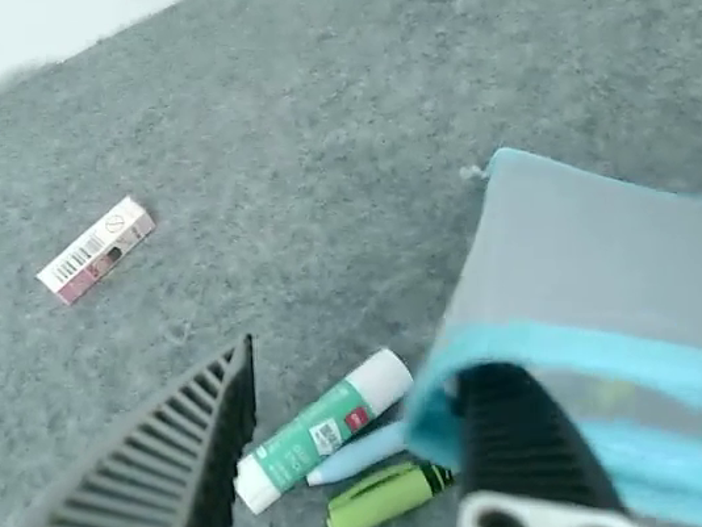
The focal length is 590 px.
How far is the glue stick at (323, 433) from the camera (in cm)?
22.4
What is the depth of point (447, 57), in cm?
30.4
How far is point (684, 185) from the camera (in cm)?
25.4
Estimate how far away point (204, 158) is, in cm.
30.4
